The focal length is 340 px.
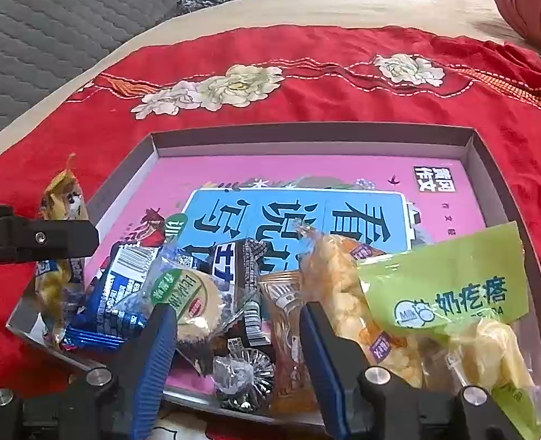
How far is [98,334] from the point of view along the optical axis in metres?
0.152

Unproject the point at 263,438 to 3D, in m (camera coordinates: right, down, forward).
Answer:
(-0.001, 0.098, 0.131)

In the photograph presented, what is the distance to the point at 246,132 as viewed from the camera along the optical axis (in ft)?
0.954

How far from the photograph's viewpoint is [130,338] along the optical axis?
0.511 ft

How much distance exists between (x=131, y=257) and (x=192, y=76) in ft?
1.249

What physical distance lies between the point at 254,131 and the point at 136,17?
910mm

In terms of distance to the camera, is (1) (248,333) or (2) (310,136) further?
(2) (310,136)

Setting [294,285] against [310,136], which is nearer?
[294,285]

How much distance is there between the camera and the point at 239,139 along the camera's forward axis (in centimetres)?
29.6

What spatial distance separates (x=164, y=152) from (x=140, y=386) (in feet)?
0.907

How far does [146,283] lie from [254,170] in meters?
0.150

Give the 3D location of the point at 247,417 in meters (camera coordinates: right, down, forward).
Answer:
(-0.007, 0.075, 0.115)

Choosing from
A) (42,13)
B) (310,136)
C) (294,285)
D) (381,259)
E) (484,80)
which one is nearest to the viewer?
(381,259)

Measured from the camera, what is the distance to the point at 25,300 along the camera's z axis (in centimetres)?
17.3

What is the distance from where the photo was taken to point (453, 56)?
0.394m

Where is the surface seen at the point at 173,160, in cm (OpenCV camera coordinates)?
(-9.2, -5.7, 31.4)

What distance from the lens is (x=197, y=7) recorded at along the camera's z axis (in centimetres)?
99.6

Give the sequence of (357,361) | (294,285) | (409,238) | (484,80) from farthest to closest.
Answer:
1. (484,80)
2. (409,238)
3. (294,285)
4. (357,361)

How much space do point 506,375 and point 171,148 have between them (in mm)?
313

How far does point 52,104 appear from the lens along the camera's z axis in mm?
535

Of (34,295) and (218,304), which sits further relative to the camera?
(34,295)

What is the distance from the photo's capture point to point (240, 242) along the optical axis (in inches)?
7.67

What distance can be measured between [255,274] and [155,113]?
297mm
